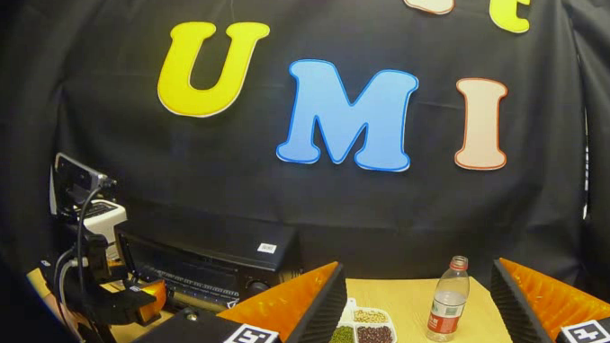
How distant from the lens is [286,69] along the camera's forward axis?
0.695 meters

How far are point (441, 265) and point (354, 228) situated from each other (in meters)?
0.271

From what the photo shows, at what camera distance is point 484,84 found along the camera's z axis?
2.109ft

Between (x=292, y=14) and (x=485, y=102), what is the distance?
61.0cm

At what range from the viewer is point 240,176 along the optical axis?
72.6 cm

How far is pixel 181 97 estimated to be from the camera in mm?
731

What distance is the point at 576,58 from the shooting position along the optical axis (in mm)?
569

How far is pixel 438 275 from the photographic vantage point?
2.272ft

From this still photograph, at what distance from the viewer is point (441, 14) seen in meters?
0.646

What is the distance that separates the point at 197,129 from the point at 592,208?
119.9 cm

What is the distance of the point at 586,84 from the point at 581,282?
792 mm

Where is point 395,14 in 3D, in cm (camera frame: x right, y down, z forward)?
(21.4, -49.3, 65.9)

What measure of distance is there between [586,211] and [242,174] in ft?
3.446

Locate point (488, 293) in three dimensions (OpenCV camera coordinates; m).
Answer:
(0.426, 0.376, 0.567)

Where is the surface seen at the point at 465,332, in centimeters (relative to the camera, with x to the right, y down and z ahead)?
(27.4, 38.2, 42.8)

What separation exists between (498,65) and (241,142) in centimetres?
75.9

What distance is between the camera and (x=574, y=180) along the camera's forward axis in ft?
1.969

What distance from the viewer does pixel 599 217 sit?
517 millimetres
